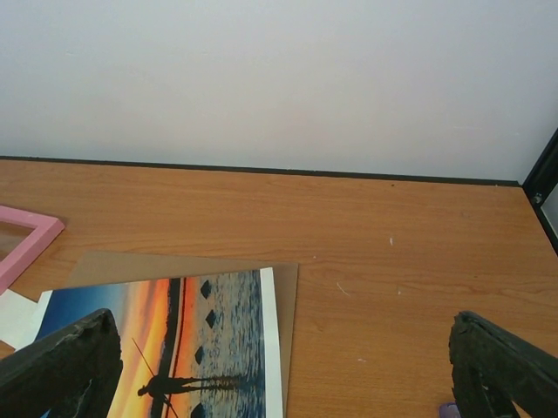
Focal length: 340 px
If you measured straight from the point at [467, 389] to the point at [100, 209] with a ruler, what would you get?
Approximately 568 mm
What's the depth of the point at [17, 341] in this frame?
Approximately 390 mm
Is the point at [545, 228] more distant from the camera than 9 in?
Yes
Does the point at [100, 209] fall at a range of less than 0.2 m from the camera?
No
